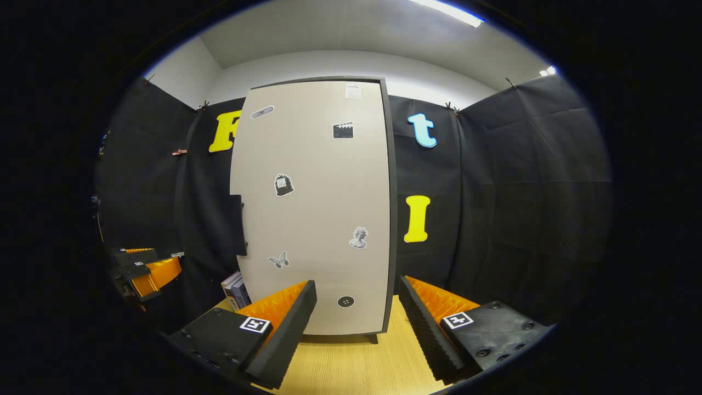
Q1. Compared with the tall pale-grey cabinet door near (316, 208), is the surface at (468, 213) closer to the camera? Answer yes or no.
A1. no

Q2. What distance separates the surface at (449, 97) from the camera (millimetres)?
A2. approx. 1112 mm

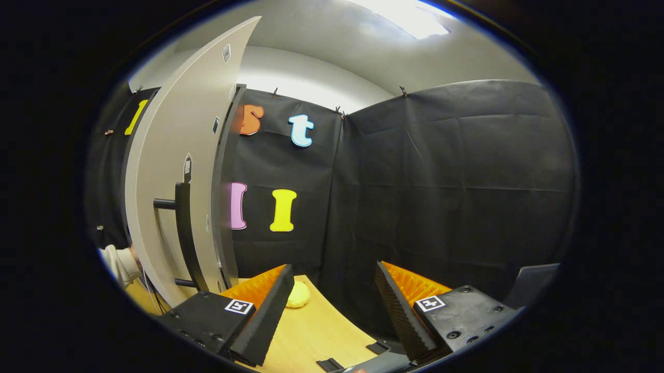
Q3. Compared with the surface at (437, 280), is the surface at (432, 113) closer to the camera? Answer yes or no.
A3. no

Q4. What distance separates the surface at (289, 221) from the camera (millimetres)?
A4. approx. 1118 mm

